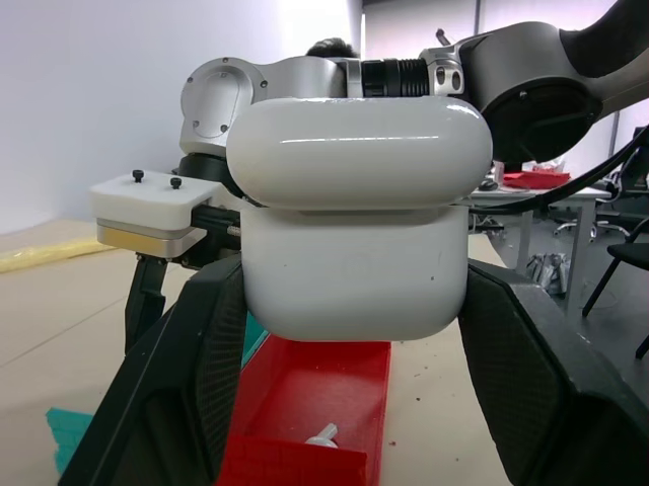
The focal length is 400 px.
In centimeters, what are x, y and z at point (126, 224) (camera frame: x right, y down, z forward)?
(-8.2, -0.9, 16.4)

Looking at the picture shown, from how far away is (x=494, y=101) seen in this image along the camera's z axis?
23.6 cm

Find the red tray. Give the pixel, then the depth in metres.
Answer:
[335,390], 0.256 metres

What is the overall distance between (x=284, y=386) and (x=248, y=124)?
21.8 centimetres

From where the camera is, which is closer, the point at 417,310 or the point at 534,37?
the point at 417,310

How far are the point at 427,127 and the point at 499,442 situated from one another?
6.0 cm

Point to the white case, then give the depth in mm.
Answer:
(356, 237), 82 mm

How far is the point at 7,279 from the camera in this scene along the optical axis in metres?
0.464

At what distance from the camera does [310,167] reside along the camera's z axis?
0.239 feet

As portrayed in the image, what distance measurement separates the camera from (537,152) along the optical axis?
260 mm

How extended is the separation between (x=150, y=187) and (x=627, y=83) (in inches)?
10.91

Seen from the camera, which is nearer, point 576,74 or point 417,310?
point 417,310

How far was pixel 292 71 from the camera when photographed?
0.773 ft

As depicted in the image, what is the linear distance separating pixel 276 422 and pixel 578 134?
0.259 metres

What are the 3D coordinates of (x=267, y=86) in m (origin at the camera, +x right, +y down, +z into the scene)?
(-0.034, -0.095, 0.235)

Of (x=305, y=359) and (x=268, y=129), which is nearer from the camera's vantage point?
(x=268, y=129)

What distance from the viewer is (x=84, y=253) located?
22.76 inches

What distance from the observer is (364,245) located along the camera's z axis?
0.082 metres

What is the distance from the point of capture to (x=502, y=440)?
7.2 centimetres
